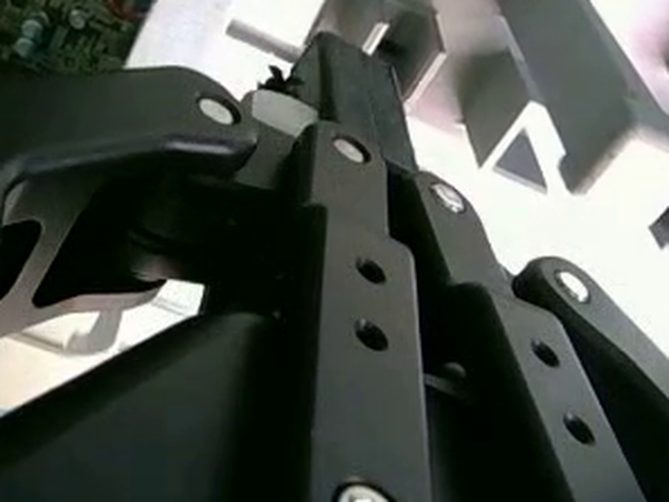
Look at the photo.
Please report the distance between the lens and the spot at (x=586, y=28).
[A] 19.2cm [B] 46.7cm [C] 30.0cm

C

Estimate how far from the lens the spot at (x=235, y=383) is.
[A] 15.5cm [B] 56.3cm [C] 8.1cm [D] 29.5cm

C

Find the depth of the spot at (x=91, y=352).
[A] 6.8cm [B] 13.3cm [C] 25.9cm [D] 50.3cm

C

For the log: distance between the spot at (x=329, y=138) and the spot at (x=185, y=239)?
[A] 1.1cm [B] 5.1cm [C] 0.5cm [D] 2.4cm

D

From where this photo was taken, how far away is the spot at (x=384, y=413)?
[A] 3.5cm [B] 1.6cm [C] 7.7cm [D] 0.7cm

C

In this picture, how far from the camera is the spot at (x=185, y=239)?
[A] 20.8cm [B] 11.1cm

B

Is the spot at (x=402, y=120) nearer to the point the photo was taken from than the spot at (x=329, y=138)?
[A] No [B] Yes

A

